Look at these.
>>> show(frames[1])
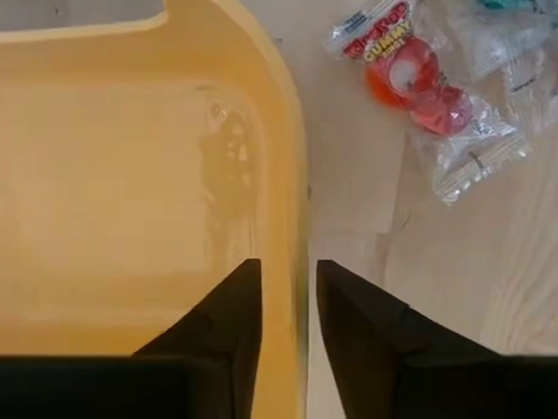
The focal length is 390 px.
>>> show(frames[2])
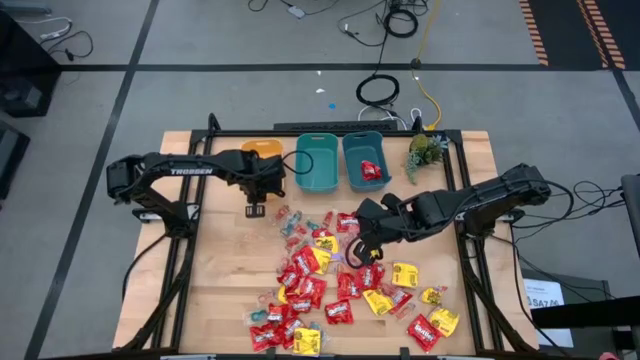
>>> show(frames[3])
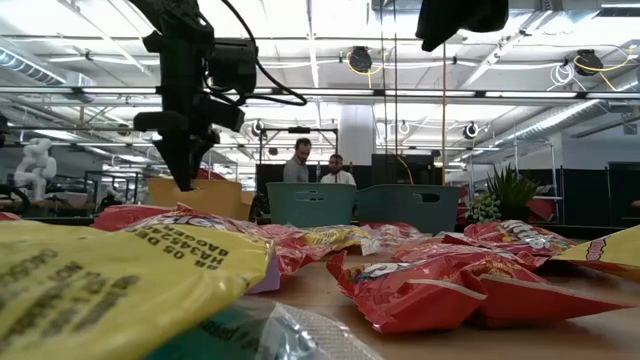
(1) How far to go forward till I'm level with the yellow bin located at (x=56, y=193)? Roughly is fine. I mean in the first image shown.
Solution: 70 millimeters
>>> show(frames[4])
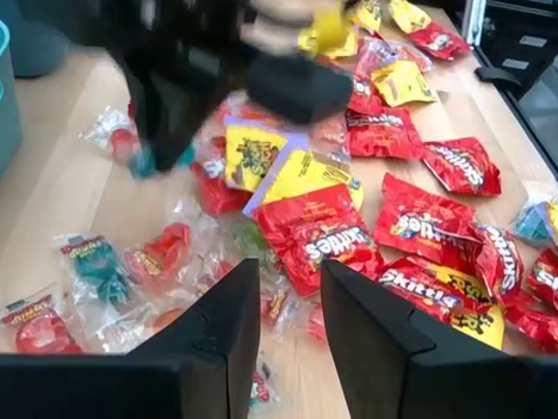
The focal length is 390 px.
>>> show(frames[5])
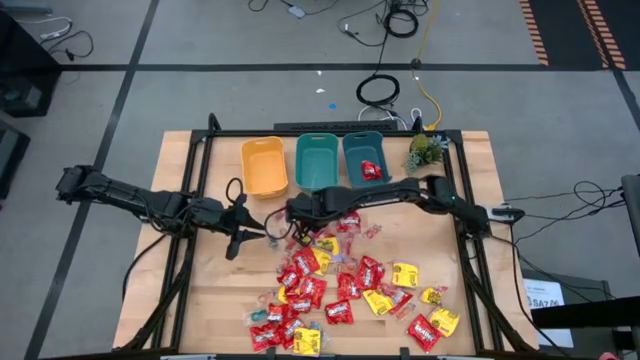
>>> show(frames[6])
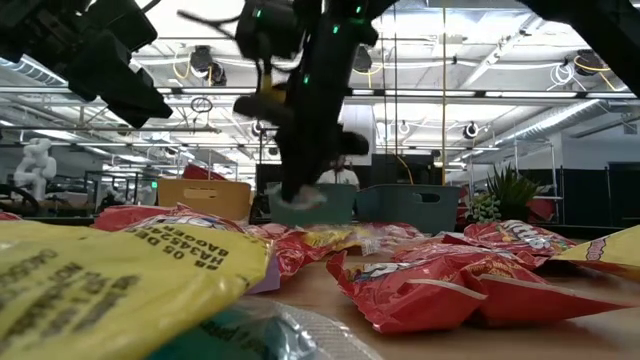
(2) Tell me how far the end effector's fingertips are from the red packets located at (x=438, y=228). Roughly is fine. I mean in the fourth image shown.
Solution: 223 millimeters
